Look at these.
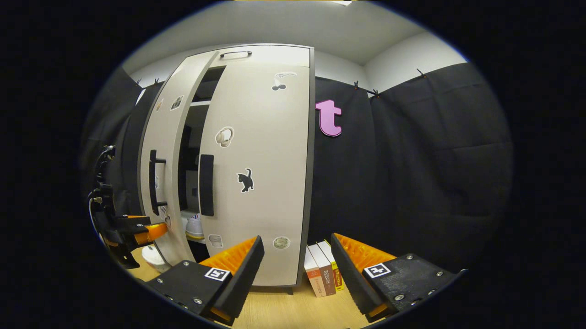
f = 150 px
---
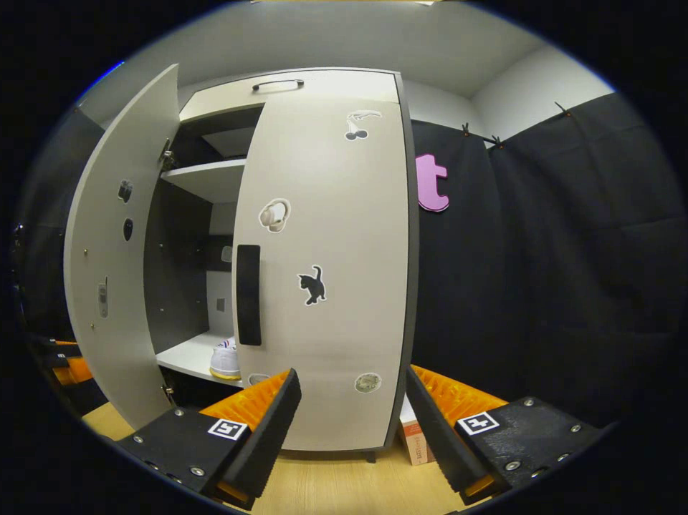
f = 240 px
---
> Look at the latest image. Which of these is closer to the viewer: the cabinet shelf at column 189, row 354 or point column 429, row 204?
The cabinet shelf at column 189, row 354 is nearer.
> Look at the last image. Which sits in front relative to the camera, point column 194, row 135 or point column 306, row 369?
That's point column 306, row 369.
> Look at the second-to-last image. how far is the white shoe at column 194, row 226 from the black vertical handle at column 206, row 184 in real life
Roughly 176 millimeters in a straight line.
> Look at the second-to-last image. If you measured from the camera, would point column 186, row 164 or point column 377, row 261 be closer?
Going with point column 377, row 261.
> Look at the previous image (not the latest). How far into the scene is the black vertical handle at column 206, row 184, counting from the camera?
I'd say 239 millimeters.
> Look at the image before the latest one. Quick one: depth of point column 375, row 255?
Approximately 82 millimeters.
